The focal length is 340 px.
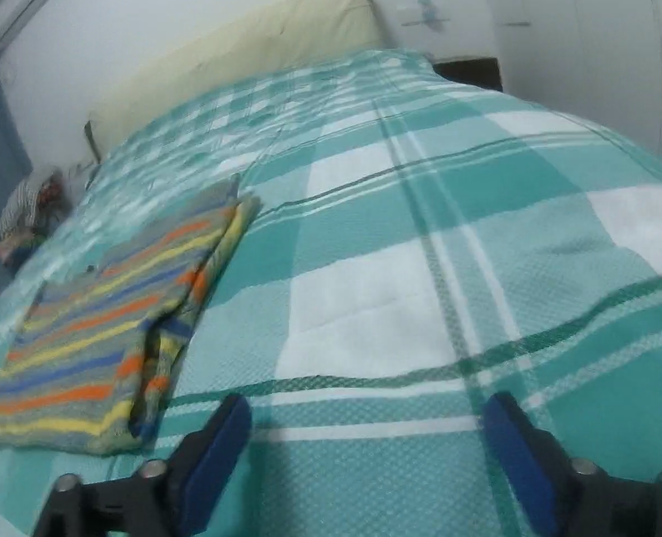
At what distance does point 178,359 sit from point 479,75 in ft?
5.063

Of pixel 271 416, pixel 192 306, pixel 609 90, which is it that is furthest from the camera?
pixel 609 90

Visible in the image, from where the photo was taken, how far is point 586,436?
0.067 metres

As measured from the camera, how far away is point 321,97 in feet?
2.984

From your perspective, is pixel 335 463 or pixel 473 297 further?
pixel 473 297

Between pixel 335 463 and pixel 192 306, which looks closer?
pixel 335 463

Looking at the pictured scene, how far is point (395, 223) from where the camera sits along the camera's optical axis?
190mm

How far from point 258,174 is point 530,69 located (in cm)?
152.5

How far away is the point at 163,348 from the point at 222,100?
1427mm

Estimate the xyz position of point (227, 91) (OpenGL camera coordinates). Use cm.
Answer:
(-47.2, 79.5, -132.4)

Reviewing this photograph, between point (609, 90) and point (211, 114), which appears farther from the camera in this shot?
point (211, 114)

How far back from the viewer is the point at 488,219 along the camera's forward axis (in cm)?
16.0

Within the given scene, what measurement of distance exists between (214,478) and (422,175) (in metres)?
0.210

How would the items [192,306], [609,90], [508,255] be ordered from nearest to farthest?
[508,255]
[192,306]
[609,90]

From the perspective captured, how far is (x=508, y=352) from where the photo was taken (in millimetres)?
101

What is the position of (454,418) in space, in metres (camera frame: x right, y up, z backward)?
(0.037, -0.045, -0.090)

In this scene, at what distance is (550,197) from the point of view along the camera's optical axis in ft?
0.509

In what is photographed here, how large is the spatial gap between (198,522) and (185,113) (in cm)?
164.5

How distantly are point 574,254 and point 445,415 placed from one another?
93 millimetres

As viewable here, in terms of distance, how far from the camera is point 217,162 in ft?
1.727

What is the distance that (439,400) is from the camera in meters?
0.098

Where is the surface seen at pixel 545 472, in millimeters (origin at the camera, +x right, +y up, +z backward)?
(46, -44, -53)

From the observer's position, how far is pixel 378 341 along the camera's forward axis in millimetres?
130
